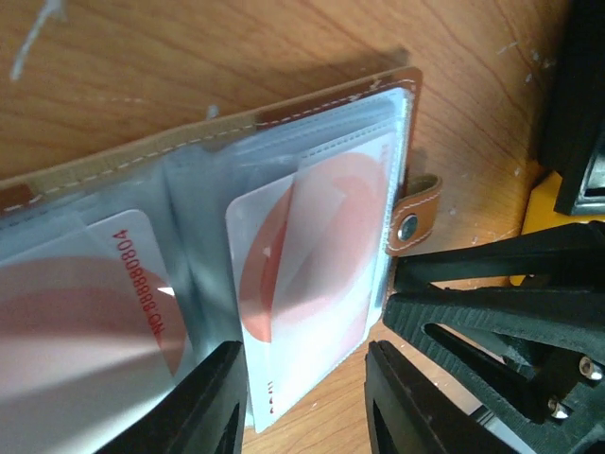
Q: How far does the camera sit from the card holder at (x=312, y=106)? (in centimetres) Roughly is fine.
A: It's roughly 9 cm from the lens.
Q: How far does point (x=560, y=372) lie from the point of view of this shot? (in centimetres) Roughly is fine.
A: I'd say 12 cm.
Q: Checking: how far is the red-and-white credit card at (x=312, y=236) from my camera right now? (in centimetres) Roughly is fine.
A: Looks like 9 cm.
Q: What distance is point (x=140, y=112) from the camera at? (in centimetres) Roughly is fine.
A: About 7 cm from the camera.
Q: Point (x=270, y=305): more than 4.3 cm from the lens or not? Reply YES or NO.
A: YES
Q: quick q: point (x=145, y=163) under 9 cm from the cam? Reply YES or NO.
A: YES
